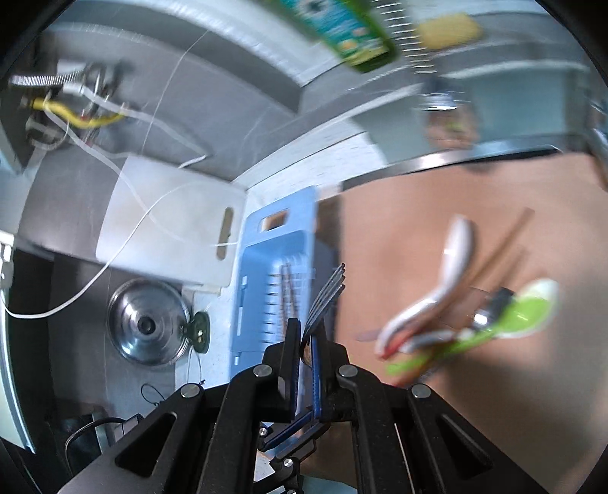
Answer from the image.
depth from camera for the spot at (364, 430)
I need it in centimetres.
roughly 5.2 cm
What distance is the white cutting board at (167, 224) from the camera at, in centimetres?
roughly 48.1 cm
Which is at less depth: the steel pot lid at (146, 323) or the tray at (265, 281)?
the tray
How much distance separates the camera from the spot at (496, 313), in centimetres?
roughly 14.4 cm
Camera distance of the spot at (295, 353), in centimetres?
roughly 9.6 cm
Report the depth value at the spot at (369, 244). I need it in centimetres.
roughly 28.4 cm
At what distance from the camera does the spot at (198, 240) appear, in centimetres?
roughly 52.9 cm
